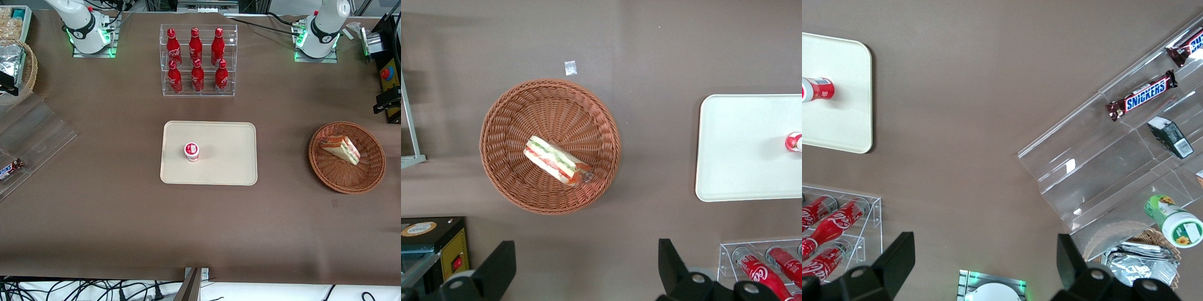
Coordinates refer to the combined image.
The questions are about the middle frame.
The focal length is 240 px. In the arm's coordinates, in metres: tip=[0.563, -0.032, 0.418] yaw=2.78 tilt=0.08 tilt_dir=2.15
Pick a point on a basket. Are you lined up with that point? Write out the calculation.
Basket: pixel (514, 113)
Going straight down, the gripper lands at: (586, 139)
Gap right in the image: about -0.156 m
Gap up in the image: about 0.062 m
Image right, in the arm's axes = (cos(yaw), sin(yaw)) = (cos(2.78), sin(2.78)) = (-0.935, 0.354)
Image up, in the arm's axes = (-sin(yaw), cos(yaw)) = (-0.354, -0.935)
Move = gap right * image right + gap up * image up = -0.156 * (-0.935, 0.354) + 0.062 * (-0.354, -0.935) = (0.124, -0.113) m
Goal = tip + move = (0.563, -0.032) + (0.124, -0.113) = (0.687, -0.145) m
Length of the move = sqrt(0.124^2 + (-0.113)^2) = 0.168 m
Lined up (within 0.02 m)? 0.168 >= 0.02, so no
